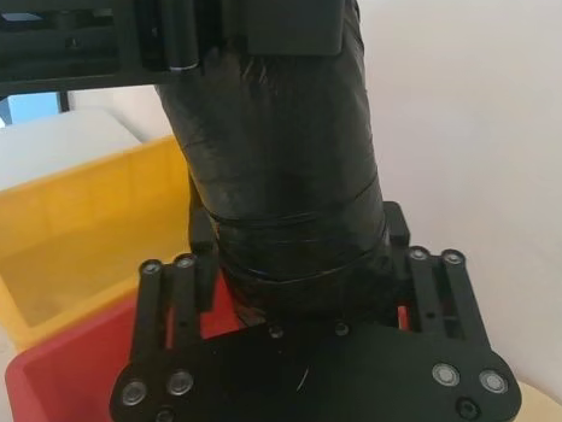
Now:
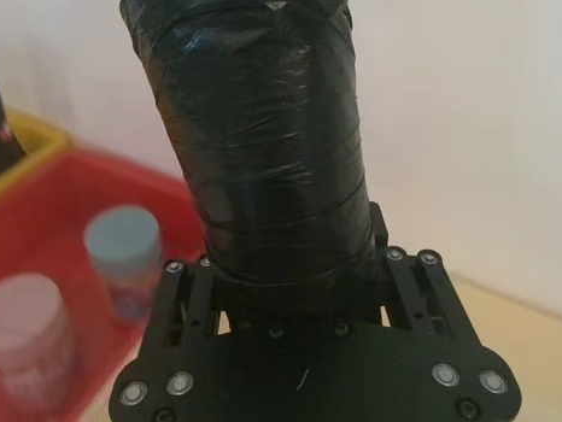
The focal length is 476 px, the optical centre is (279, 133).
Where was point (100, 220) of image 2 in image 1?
hidden
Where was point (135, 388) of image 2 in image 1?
on the gripper
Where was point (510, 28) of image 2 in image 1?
out of view
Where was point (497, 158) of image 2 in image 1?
out of view
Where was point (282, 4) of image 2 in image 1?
moved
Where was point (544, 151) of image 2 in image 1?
out of view
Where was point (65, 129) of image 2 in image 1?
hidden
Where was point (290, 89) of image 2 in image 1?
moved
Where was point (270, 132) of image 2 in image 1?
moved
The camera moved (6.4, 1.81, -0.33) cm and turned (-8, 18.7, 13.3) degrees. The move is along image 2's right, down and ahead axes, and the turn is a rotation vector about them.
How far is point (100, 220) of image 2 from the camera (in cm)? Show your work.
Same point in image 1: hidden, so can't triangulate
Depth ≈ 32.8 cm
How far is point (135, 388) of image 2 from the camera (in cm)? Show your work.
Same point in image 1: it moves with the camera, so can't triangulate
Depth ≈ 10.4 cm
